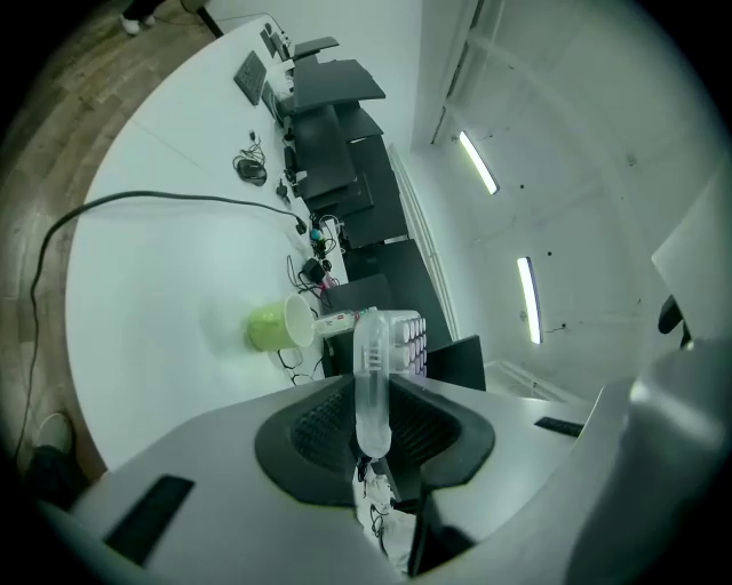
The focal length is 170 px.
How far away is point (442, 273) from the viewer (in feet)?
9.531

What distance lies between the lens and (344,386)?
9.2 centimetres

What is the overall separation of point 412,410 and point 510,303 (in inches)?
148.90

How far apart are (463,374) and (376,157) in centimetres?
95.5

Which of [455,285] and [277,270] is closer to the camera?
[277,270]

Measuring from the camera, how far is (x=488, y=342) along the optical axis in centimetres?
295.2

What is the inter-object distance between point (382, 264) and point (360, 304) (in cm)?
34.9

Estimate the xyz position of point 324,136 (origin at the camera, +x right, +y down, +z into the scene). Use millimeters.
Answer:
(-197, -710, 629)

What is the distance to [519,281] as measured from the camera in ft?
7.908

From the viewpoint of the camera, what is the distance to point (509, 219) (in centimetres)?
230.6

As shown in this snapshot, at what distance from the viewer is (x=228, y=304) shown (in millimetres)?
227

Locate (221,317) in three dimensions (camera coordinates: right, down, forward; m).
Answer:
(-0.214, 0.040, 0.209)

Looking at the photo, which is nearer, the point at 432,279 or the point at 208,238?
the point at 208,238

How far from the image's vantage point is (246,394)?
20.7cm

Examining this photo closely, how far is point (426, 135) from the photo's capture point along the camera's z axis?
3081 mm

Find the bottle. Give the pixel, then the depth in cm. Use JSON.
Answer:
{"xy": [333, 325], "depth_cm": 44.4}

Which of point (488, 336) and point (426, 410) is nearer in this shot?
point (426, 410)

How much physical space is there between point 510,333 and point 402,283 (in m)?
3.503
